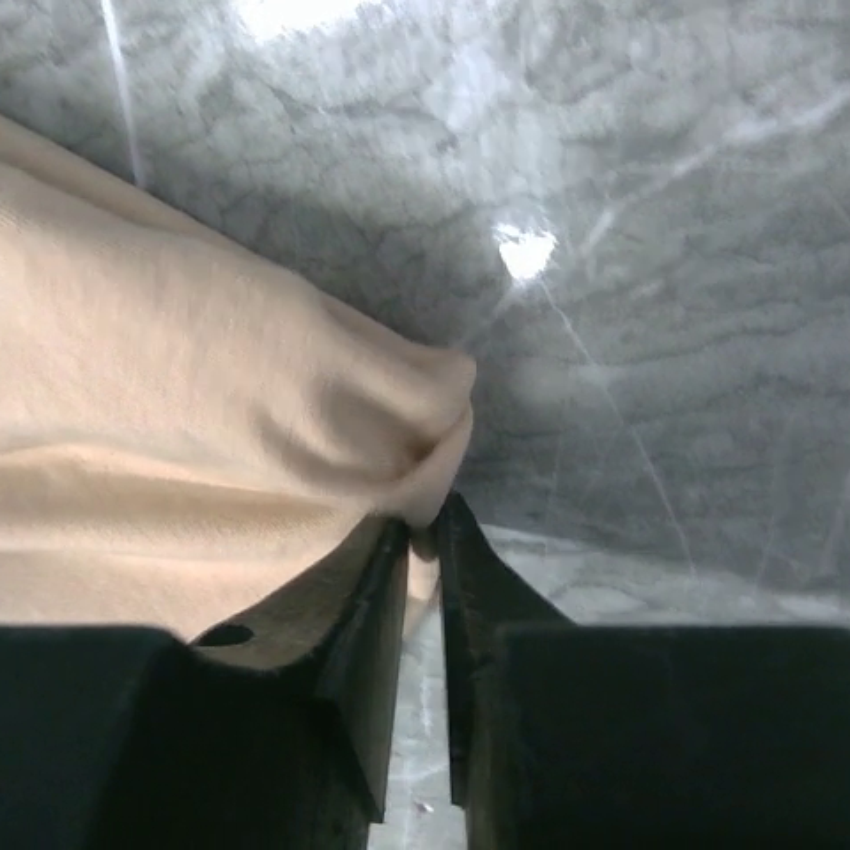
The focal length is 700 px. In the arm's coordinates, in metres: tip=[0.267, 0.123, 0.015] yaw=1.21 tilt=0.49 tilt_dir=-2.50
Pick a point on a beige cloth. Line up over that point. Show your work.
Beige cloth: pixel (128, 425)
Spot straight below the gripper: (423, 507)
Gap right in the picture ≈ -0.066 m
Gap up in the picture ≈ 0.011 m
Picture right, in the arm's axes = (cos(yaw), sin(yaw)) = (cos(1.21), sin(1.21)) = (0.353, 0.936)
Picture up, in the arm's axes = (-sin(yaw), cos(yaw)) = (-0.936, 0.353)
Move = gap right × picture right + gap up × picture up = -0.066 × (0.353, 0.936) + 0.011 × (-0.936, 0.353) = (-0.034, -0.058) m
Target = tip + move = (0.267, 0.123) + (-0.034, -0.058) = (0.233, 0.065) m
Length of the move = √((-0.034)² + (-0.058)²) = 0.067 m
Lined up before moving (within 0.02 m)? 0.067 ≥ 0.02, so no
